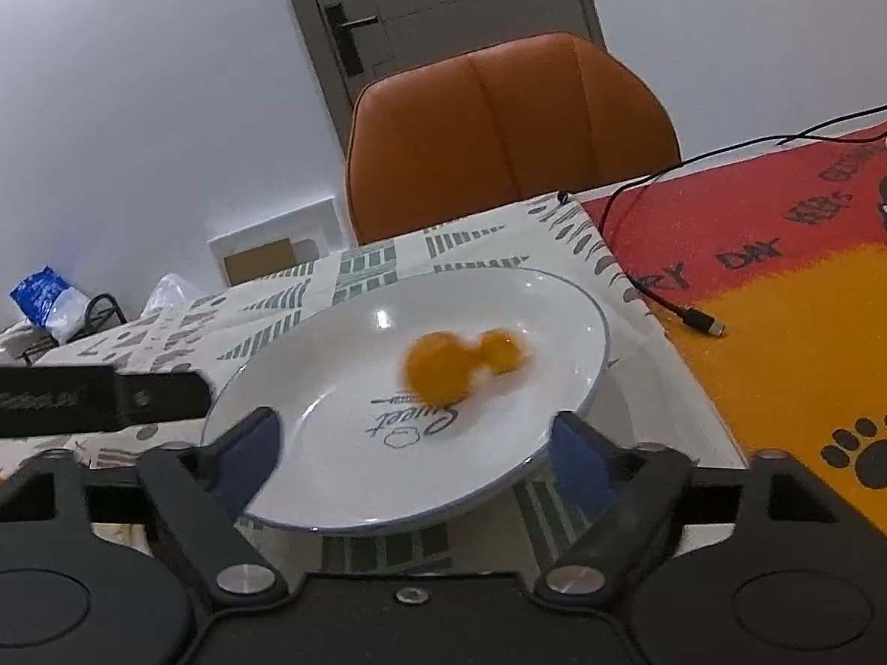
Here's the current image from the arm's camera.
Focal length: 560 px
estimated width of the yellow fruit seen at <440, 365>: 1.3 in
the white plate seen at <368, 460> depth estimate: 10.3 in
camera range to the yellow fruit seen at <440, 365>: 10.8 in
